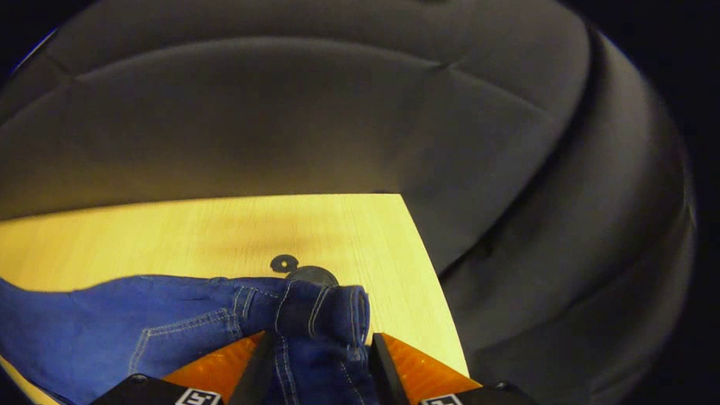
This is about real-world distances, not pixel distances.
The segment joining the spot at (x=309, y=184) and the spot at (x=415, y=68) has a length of 218 millimeters.
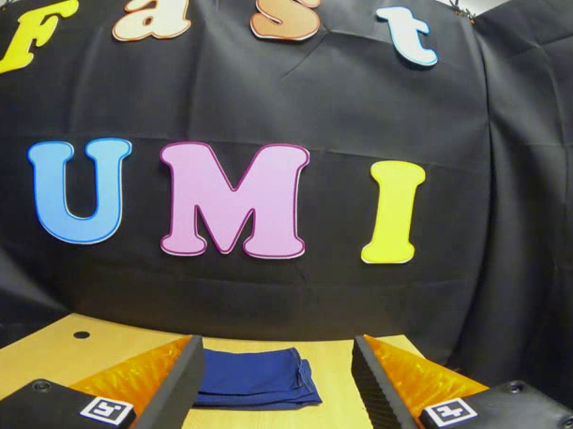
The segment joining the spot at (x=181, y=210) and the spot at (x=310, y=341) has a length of 547 millimeters.
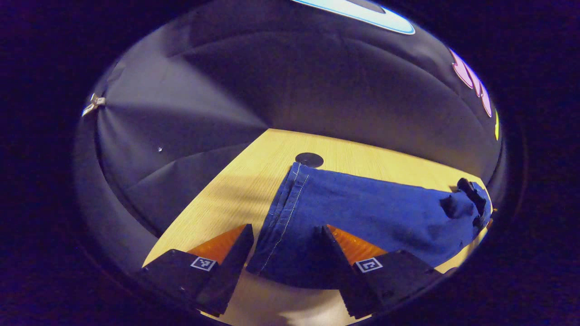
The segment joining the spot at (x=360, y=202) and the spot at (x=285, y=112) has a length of 271 millimeters.
